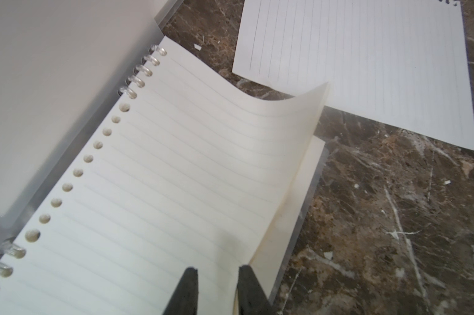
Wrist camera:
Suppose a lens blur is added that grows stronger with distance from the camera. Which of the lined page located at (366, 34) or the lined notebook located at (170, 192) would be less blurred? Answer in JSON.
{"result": "the lined notebook"}
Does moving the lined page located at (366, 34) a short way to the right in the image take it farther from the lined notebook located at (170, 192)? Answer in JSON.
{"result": "yes"}
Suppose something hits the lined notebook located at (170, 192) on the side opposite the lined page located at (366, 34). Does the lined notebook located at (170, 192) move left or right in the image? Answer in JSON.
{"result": "right"}
